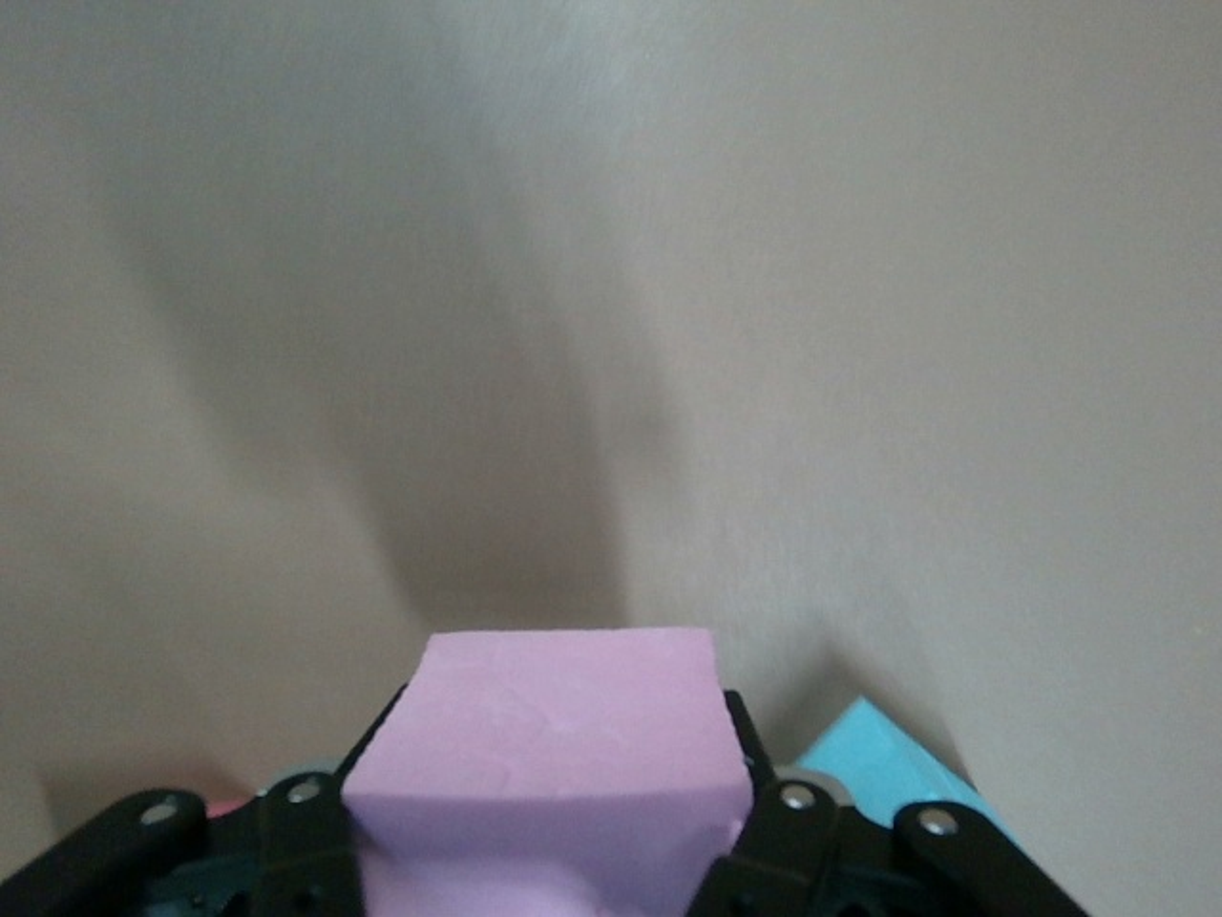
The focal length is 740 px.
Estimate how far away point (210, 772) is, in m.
0.257
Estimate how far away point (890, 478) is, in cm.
24.1
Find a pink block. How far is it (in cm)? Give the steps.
Pixel: (537, 755)
Edges: (350, 777), (745, 770)
Apparent size = sqrt((745 - 350)^2 + (777 - 770)^2) = 395 px
Real size: about 6.2 cm
Depth = focal length * real size / apparent size = 740 * 6.2 / 395 = 11.6 cm
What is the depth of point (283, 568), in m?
0.246
